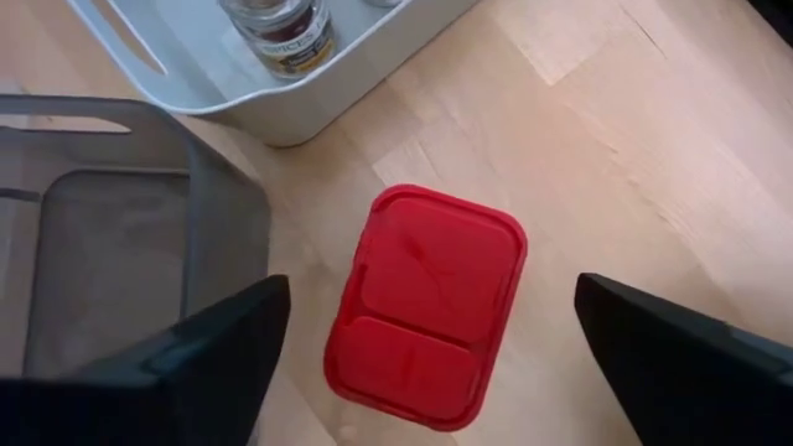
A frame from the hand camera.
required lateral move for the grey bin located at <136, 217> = left
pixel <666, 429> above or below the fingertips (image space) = below
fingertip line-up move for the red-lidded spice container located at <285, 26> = 0.05 meters left, then 0.07 meters up
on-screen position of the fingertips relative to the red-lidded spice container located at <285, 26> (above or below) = below
